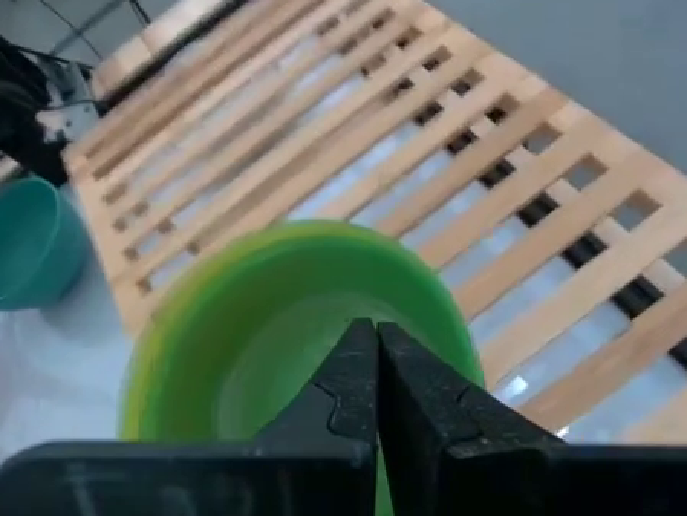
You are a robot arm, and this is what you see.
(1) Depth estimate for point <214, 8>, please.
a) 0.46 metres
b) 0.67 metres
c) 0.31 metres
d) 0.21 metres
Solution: b)
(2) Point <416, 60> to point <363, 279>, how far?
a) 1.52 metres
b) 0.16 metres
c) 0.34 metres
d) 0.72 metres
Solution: b)
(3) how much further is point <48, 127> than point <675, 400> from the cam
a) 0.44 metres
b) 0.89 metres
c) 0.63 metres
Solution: a)
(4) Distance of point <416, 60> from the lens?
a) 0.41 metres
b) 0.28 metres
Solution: b)
